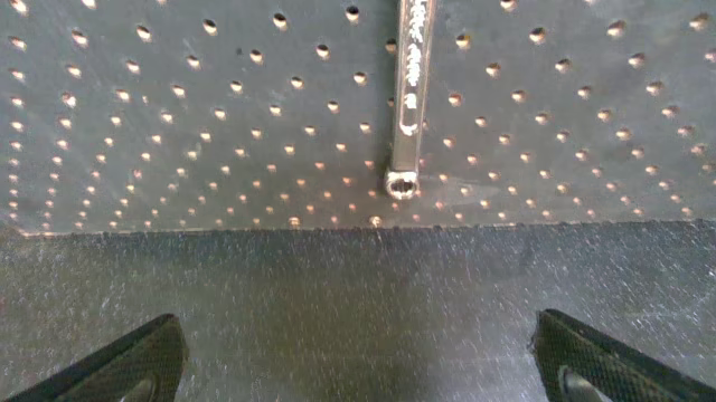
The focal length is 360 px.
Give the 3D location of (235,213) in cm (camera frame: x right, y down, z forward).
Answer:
(-7.4, 0.7, 23.4)

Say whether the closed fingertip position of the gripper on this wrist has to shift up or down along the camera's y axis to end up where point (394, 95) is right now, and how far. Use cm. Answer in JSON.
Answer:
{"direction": "up", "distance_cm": 8.1}

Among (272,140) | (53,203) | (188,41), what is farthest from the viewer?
(53,203)

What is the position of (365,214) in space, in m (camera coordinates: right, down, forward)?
(0.009, 0.008, 0.228)

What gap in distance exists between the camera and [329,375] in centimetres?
20.5

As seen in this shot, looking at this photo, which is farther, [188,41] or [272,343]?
[272,343]

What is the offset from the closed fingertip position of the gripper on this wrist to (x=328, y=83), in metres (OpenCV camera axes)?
(-0.009, -0.085, 0.053)

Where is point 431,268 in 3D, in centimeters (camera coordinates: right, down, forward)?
(5.0, 4.1, 22.5)

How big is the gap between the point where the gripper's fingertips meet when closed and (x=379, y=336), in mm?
123

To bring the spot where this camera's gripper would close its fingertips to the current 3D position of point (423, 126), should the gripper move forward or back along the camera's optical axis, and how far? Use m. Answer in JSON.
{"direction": "forward", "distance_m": 0.070}

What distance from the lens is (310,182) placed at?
8.05 inches

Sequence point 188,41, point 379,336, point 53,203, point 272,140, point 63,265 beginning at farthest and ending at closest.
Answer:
1. point 63,265
2. point 53,203
3. point 379,336
4. point 272,140
5. point 188,41

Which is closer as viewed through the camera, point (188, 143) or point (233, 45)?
point (233, 45)

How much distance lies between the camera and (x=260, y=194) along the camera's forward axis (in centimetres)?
21.6

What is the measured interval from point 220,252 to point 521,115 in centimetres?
19.9

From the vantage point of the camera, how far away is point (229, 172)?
7.88 inches

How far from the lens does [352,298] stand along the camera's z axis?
222mm

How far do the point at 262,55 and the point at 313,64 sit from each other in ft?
0.066

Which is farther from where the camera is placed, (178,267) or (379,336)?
(178,267)

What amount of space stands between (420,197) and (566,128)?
0.265 feet

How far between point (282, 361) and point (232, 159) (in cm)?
12.0

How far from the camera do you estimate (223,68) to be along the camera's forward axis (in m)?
0.145

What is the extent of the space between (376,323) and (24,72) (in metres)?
0.208

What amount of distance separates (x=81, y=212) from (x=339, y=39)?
220 mm

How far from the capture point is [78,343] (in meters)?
0.229

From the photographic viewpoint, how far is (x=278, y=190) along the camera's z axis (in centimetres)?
21.1

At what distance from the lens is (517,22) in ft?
0.411
